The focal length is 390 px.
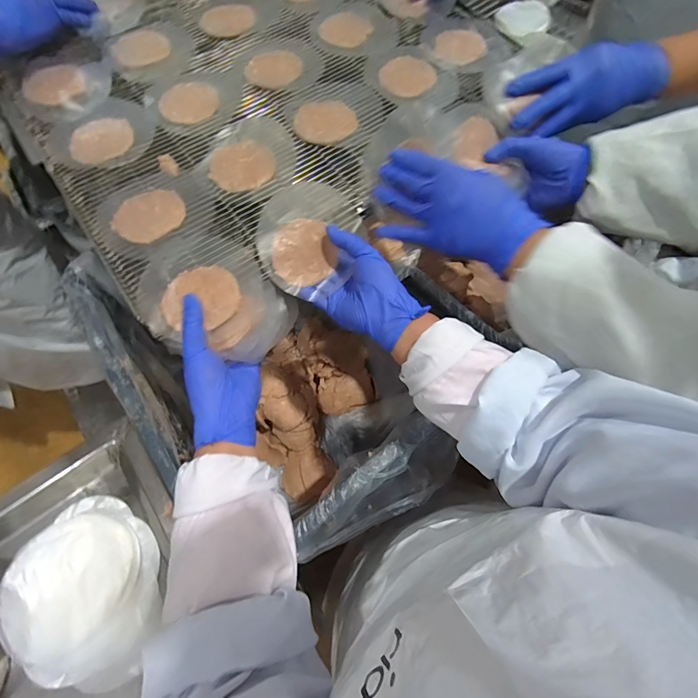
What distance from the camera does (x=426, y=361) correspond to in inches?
13.58

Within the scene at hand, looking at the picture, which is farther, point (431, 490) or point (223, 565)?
point (431, 490)

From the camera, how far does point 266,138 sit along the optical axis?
0.455 meters

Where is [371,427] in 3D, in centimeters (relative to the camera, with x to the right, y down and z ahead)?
(4.0, 13.7, 67.3)

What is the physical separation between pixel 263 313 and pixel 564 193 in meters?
0.373

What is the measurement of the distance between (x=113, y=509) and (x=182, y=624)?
0.304 metres

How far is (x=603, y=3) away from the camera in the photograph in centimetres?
64.4

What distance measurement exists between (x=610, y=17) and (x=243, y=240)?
2.381ft

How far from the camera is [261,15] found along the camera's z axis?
1.784ft

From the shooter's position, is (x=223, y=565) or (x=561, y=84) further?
(x=561, y=84)

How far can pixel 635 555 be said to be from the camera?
0.187 metres

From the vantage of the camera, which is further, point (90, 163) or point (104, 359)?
point (104, 359)

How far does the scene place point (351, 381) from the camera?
670mm

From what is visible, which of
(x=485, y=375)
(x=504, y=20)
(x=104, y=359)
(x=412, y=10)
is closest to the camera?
(x=485, y=375)

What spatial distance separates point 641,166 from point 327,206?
33.5 centimetres

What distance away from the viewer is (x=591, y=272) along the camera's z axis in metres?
0.308

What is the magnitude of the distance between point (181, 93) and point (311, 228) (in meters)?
0.265

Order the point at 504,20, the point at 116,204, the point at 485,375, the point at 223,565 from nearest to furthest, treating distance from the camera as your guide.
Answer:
the point at 223,565
the point at 485,375
the point at 116,204
the point at 504,20

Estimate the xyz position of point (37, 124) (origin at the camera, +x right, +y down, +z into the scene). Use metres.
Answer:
(-0.381, -0.275, 0.472)

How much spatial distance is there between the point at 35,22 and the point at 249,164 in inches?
13.46

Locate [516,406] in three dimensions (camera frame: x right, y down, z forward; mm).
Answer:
(135, 46, 312)

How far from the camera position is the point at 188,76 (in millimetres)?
504

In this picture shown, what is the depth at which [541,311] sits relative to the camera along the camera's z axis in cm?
33.1
